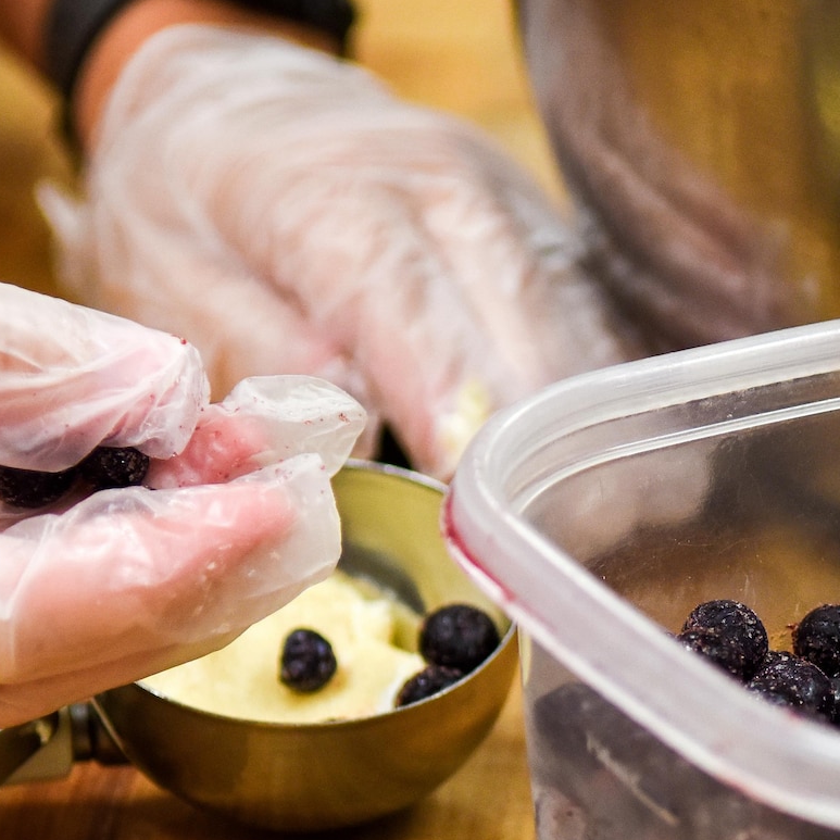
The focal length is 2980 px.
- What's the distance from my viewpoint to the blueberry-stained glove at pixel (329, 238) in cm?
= 54.6
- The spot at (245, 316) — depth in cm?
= 55.3
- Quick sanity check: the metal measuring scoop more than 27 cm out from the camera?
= yes
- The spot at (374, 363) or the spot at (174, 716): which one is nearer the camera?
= spot at (174, 716)
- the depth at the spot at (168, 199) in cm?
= 57.4
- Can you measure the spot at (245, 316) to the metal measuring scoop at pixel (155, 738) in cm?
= 12.8
